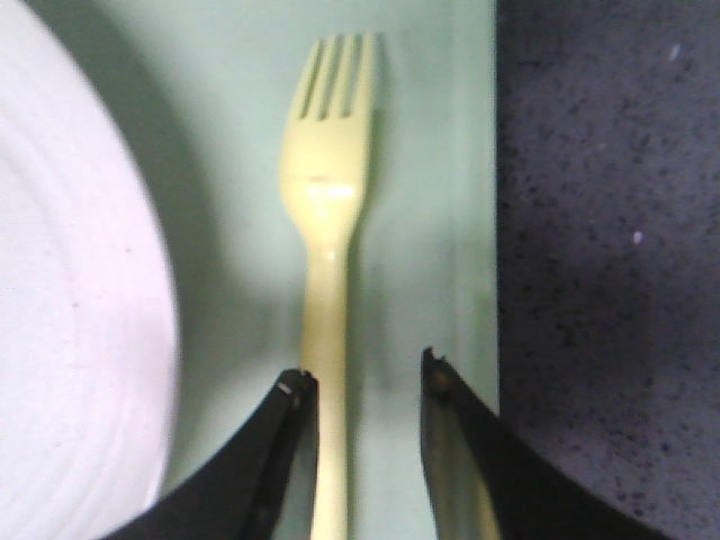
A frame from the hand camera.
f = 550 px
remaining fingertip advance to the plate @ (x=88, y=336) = 4 cm
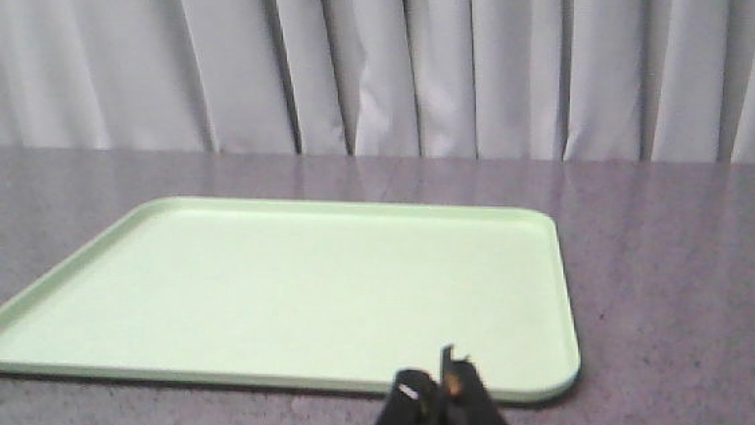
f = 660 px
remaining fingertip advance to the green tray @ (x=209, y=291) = 34 cm
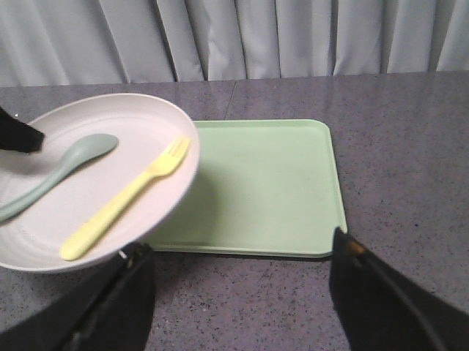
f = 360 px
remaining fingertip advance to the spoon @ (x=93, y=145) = 28 cm
